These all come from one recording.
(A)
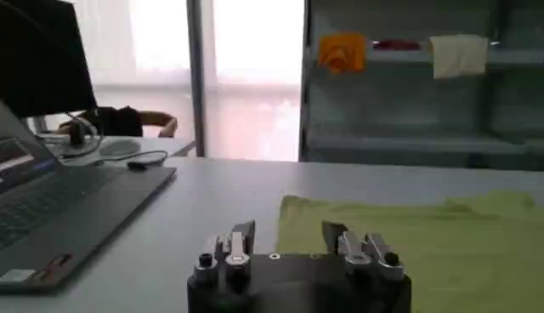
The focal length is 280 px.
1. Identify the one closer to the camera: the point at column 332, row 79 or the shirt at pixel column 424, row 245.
Looks like the shirt at pixel column 424, row 245.
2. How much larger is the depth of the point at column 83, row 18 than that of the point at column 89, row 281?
It's 151.6 centimeters deeper.
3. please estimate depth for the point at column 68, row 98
About 85.2 centimeters.
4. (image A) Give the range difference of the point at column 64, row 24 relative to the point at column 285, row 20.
Looks like -81.8 centimeters.
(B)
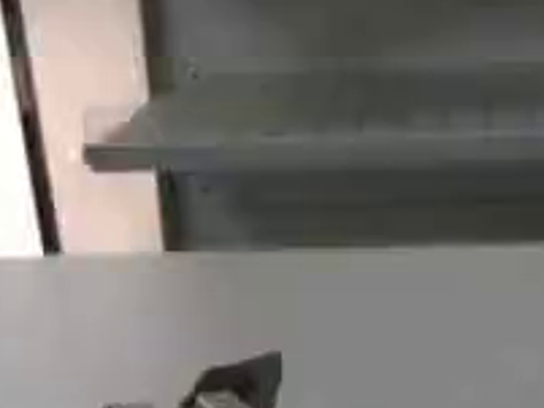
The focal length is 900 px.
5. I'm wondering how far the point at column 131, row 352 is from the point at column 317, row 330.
approx 10.6 centimeters
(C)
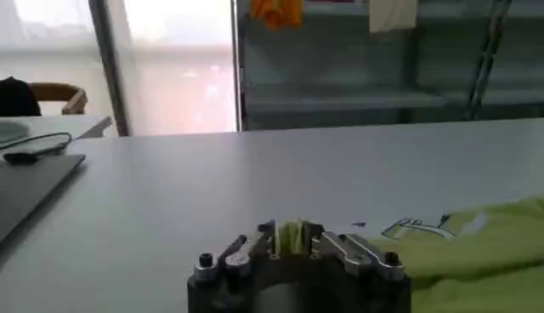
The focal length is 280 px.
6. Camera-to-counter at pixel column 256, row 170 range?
That's 42.7 centimeters.
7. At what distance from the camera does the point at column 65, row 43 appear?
It's about 148.6 centimeters away.
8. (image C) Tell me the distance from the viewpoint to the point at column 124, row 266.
Roughly 24.8 centimeters.
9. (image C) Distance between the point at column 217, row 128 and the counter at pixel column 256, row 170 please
The distance is about 135.9 centimeters.
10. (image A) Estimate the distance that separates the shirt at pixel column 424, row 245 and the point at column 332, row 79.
My estimate is 126.5 centimeters.
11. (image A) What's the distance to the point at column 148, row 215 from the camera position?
It's 43.1 centimeters away.
